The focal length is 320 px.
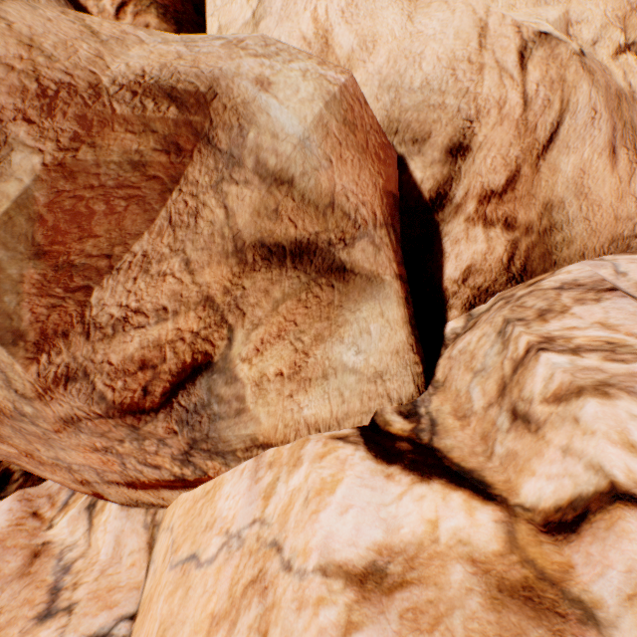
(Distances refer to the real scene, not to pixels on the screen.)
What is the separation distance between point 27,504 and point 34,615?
236 cm

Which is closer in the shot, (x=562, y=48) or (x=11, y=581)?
(x=11, y=581)

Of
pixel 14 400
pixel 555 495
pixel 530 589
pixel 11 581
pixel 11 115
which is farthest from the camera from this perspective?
pixel 11 581

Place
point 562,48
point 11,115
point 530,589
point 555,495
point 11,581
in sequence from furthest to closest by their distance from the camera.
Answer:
point 562,48, point 11,581, point 11,115, point 555,495, point 530,589

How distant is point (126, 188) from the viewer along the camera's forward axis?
3773mm

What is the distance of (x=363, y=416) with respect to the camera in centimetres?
423

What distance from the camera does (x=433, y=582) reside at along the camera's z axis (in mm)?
2018

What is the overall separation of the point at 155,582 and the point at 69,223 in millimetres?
4302

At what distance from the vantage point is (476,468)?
2.93m

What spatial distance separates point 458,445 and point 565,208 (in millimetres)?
4902

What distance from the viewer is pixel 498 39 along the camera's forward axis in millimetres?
5125

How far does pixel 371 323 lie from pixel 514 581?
3087 mm

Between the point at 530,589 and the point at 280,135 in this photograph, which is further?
the point at 280,135

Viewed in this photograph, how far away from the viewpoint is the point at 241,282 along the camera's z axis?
4148 millimetres

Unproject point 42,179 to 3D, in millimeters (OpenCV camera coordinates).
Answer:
(-2884, -1450, 3326)

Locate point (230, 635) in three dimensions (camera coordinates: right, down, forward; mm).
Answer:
(-680, 2446, 2457)

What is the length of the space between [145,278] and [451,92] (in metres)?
5.47

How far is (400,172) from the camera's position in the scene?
526 cm

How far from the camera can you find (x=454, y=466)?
3002mm

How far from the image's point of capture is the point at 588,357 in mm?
2758

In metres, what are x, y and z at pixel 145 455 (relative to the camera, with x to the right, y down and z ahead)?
(-2.26, 1.79, 4.17)

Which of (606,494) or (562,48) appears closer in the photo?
(606,494)

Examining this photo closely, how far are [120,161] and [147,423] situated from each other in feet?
10.2
